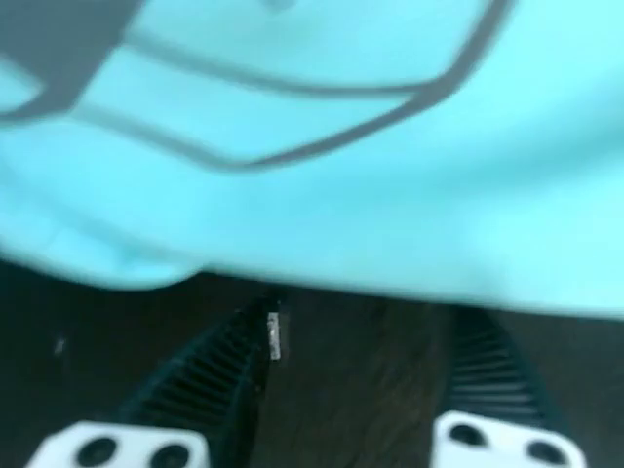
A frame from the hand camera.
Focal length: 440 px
2 inches — is point (202, 362) closer than that to the camera?
Answer:
no
9 inches — is point (240, 175) closer than that to the camera?
Answer:
yes
6 inches — is point (451, 445) closer than that to the camera?
Answer:
yes
2.3 inches — is point (486, 430) closer than that to the camera?
Answer:
no
10 inches — is point (384, 334) closer than that to the camera?
Answer:
yes
7 inches — is point (166, 370) closer than that to the camera?
Answer:
yes
Can you measure point (310, 452) to point (240, 175)? Use a full sentence.
Answer:
The estimated distance from point (240, 175) to point (310, 452) is 4.2 inches.
In this picture, how far from the camera is point (310, 452)? Use a full sentence.
Answer:
Point (310, 452) is at a depth of 6.5 inches.
